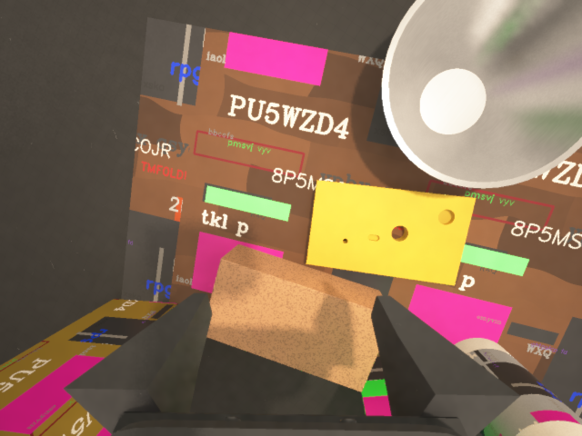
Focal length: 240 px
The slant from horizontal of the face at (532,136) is 52 degrees.
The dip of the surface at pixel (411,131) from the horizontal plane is 52 degrees.
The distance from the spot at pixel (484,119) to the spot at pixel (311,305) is 207 mm.
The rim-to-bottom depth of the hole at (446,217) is 5 mm.
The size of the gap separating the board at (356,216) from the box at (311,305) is 5 mm.
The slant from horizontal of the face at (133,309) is 90 degrees.
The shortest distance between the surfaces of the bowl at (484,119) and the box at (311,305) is 108 mm.
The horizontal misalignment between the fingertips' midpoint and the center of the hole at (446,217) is 128 mm.
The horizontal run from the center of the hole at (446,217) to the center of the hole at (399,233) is 41 mm.
